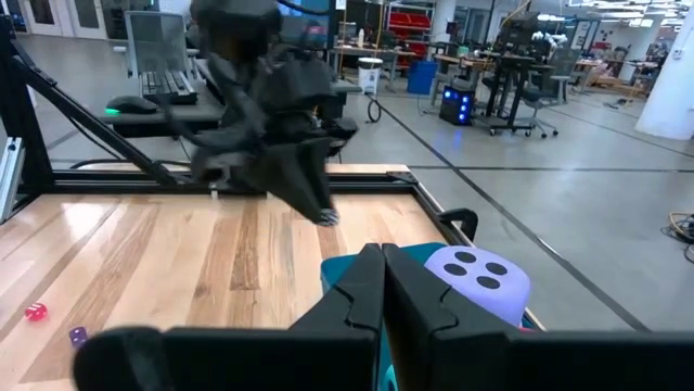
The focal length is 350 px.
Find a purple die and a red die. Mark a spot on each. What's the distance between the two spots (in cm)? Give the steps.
Purple die: pixel (480, 275), depth: about 27.6 cm
Red die: pixel (37, 311), depth: about 39.6 cm
Offset across the image: about 46.2 cm
Depth offset = 39.6 - 27.6 = 12.0 cm
Total distance = sqrt(offset across the image^2 + depth offset^2) = sqrt(46.2^2 + 12.0^2) = 47.7 cm
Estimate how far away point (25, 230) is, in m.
0.54
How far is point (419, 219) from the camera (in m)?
0.69
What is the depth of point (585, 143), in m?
4.59
